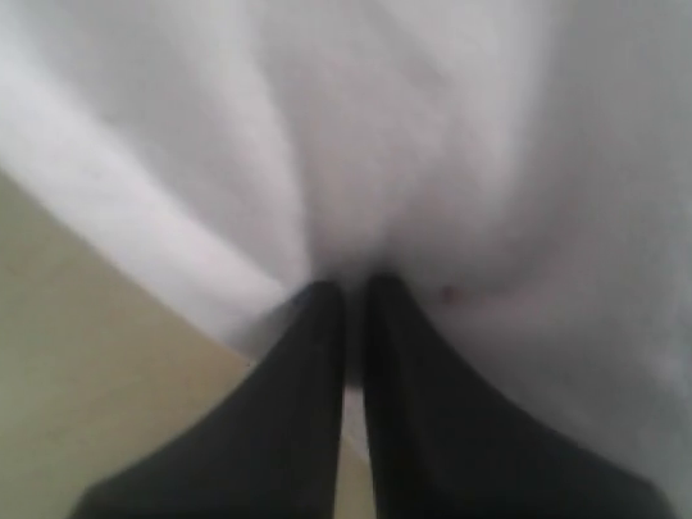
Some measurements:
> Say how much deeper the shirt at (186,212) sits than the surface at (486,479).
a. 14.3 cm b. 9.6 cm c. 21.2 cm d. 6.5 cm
d
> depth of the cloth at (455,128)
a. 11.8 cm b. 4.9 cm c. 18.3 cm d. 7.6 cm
a
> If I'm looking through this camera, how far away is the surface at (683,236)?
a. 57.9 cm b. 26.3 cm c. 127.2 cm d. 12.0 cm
d
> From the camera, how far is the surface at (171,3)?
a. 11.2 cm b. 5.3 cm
a
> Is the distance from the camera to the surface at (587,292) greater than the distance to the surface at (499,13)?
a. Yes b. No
a
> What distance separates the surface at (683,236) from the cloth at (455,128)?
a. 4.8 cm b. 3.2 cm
a
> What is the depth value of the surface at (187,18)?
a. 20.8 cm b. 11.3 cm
b
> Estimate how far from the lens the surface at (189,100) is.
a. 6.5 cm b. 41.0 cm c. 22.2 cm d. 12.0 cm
d
